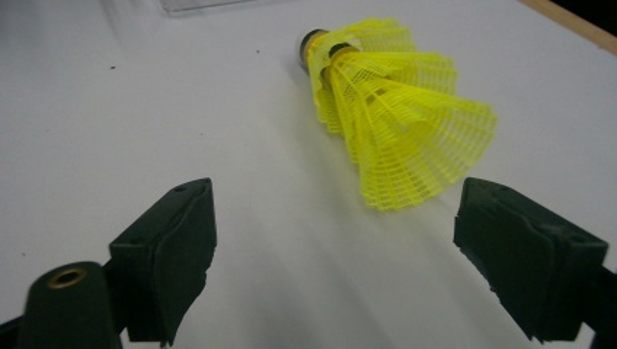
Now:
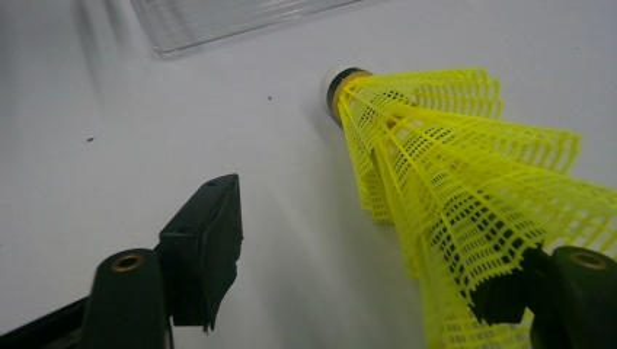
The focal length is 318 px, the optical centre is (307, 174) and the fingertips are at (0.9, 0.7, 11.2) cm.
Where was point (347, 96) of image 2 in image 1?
[312, 49]
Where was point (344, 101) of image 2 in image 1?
[311, 53]
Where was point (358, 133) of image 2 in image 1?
[319, 72]
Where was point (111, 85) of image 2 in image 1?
[127, 31]
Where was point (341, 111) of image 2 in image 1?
[309, 61]
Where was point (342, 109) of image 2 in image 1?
[310, 59]
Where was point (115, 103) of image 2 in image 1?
[131, 45]
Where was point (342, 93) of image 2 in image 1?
[310, 48]
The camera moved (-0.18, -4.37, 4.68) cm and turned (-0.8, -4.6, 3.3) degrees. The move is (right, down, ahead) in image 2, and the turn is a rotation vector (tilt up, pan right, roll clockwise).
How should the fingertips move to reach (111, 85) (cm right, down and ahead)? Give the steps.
Match in image 1: (127, 31)
Lens distortion: small
Corrected for the turn = (127, 31) rotated by (0.8, 4.6, -3.3) degrees = (151, 41)
Disparity in y = 41 - 85 = -44 px
Pixels from centre = 41 - 174 = -133 px
Depth = (focal length * move down - pixels from centre * move ahead) / disparity = (318 * (-4.37) - (-133) * 4.68) / (-44) = (-1389.66 - (-622.44)) / (-44) = -767.22 / (-44) = 17.4 cm
Right of the camera ~ -10.8 cm
Down from the camera ~ -5.0 cm
From the fingertips = (right, down, depth) - fingertips = (-10.8, -5.0, 17.4) - (0.9, 0.7, 11.2) = (-11.7, -5.7, 6.2) cm
Would closing now pinch that exact spot? no
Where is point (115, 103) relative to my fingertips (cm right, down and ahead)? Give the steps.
Match in image 1: (131, 45)
Lens distortion: small
Corrected for the turn = (131, 45) rotated by (0.8, 4.6, -3.3) degrees = (155, 54)
Disparity in y = 54 - 103 = -49 px
Pixels from centre = 54 - 174 = -120 px
Depth = (focal length * move down - pixels from centre * move ahead) / disparity = (318 * (-4.37) - (-120) * 4.68) / (-49) = (-1389.66 - (-561.6)) / (-49) = -828.06 / (-49) = 16.9 cm
Right of the camera = (x - centre x) * depth / focal length = (115 - 307) * 16.9 / 318 = -10.2 cm
Down from the camera = (y - centre y) * depth / focal length = (103 - 174) * 16.9 / 318 = -3.8 cm
From the fingertips = (right, down, depth) - fingertips = (-10.2, -3.8, 16.9) - (0.9, 0.7, 11.2) = (-11.1, -4.5, 5.7) cm
Would closing now pinch that exact spot? no
